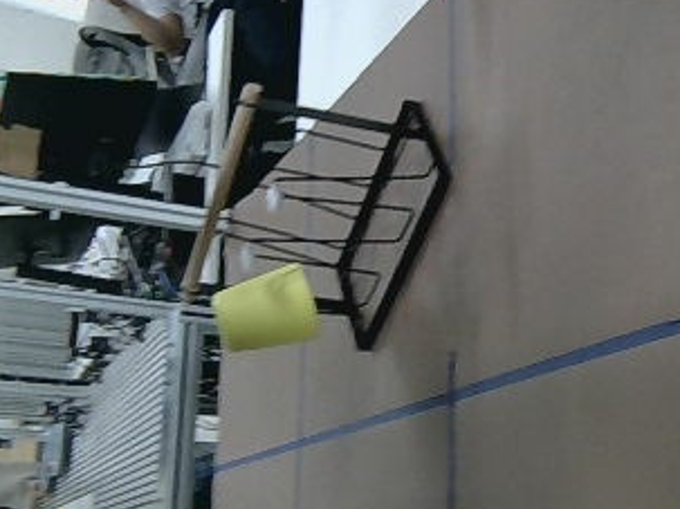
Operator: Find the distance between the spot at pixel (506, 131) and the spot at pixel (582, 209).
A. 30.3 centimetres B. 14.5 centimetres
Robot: B
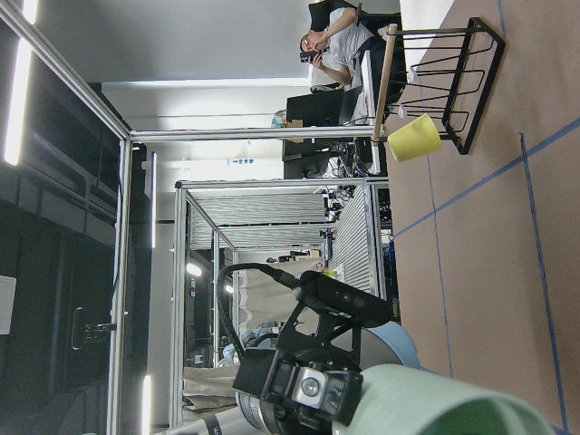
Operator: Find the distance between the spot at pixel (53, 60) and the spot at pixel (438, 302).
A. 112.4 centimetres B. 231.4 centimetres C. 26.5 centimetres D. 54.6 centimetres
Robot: A
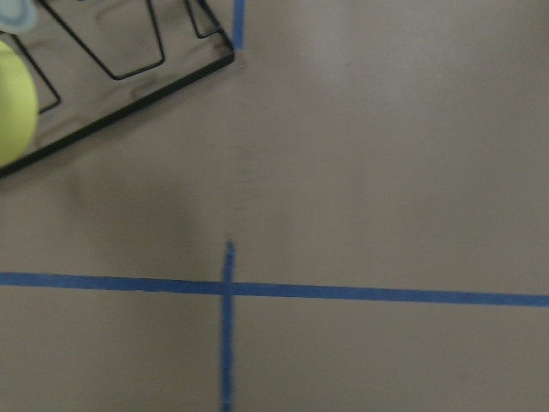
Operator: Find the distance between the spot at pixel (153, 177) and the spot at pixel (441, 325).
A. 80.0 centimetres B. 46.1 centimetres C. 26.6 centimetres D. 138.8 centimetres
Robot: C
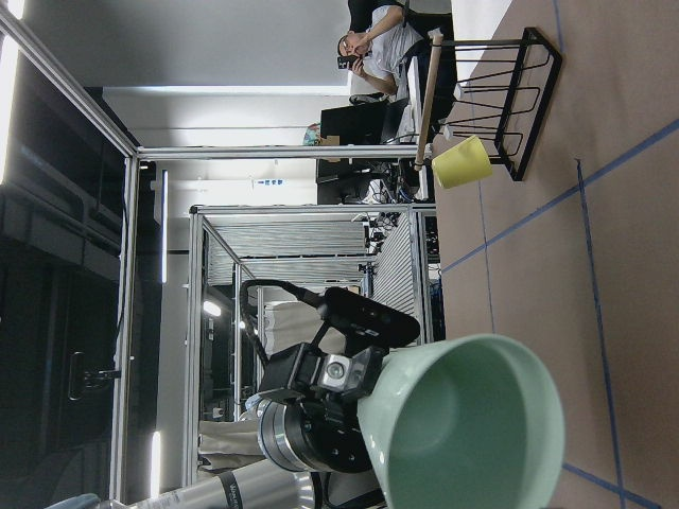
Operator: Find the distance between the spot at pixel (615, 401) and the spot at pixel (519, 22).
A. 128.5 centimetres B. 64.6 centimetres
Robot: B
